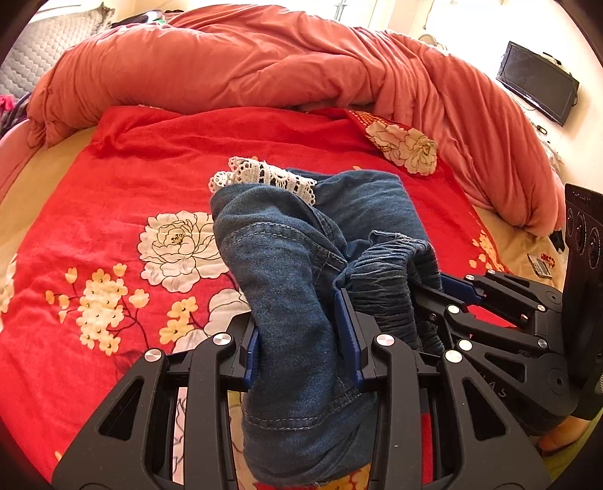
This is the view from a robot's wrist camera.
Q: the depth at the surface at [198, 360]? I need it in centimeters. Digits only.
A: 6.5
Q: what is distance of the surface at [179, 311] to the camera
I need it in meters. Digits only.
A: 0.183
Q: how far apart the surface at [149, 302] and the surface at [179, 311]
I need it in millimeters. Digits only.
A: 33
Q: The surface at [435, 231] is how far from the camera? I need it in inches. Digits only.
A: 13.2
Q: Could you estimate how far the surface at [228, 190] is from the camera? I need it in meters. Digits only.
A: 0.127
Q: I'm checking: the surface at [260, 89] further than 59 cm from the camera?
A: No
